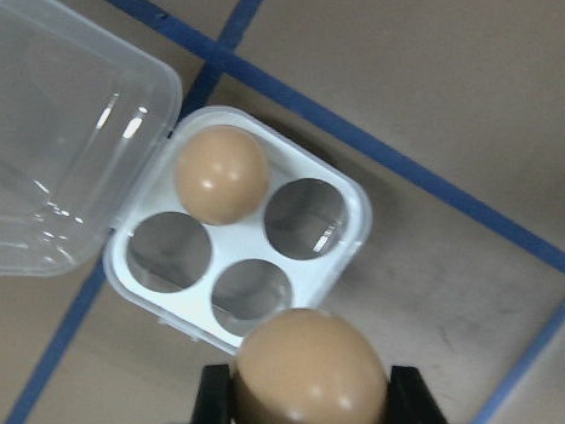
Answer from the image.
the surface at (384, 119) distance from the surface at (310, 334) (cm) ... 17.0
Euclidean distance the surface at (21, 285) to the surface at (477, 95) (cm) ... 25.6
closer: the surface at (188, 189) or the surface at (21, 285) ... surface at (188, 189)
the surface at (429, 400) distance to camera (cm) ... 13.1
the surface at (43, 19) distance from the surface at (188, 189) (cm) ... 11.1
further back: the surface at (43, 19) or the surface at (310, 334) ... surface at (43, 19)
the surface at (384, 119) range from camera (cm) ... 28.9
sensor-to-surface at (477, 95) distance (cm) ... 29.2
